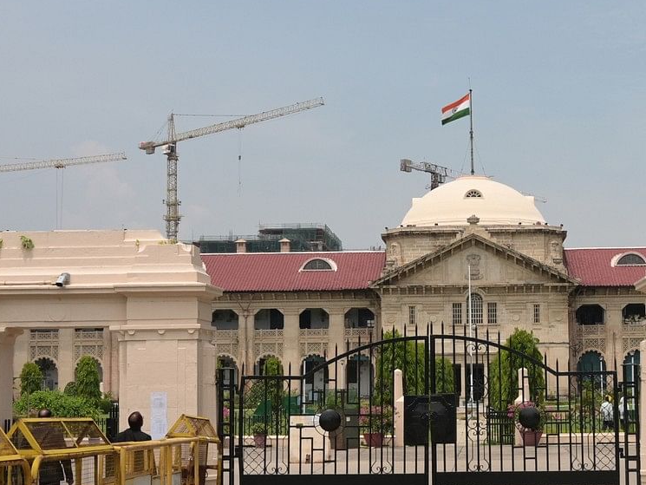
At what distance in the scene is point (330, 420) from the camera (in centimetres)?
1516

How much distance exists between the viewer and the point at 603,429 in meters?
33.5

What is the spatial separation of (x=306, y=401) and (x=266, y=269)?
51457mm

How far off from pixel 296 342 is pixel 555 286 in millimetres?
17124

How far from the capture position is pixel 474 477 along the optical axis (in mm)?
14877

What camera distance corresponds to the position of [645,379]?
48.1 feet

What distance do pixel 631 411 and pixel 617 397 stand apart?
15.4 ft

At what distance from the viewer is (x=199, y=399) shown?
15.4 m

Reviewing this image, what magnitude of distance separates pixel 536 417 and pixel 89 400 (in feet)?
35.4

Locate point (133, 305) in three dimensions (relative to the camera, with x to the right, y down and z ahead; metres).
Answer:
(-2.61, 0.91, 15.57)

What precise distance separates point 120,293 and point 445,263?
179 ft

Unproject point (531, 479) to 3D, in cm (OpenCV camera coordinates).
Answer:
(289, 327, 1465)

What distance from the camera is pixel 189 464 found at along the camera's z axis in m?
13.5

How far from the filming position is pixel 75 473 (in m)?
9.97

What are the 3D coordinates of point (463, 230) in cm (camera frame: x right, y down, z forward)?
(924, -73, 7097)

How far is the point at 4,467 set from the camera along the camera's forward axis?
28.2ft

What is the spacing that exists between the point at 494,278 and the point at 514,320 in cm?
299

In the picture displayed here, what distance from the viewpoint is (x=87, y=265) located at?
15956 mm
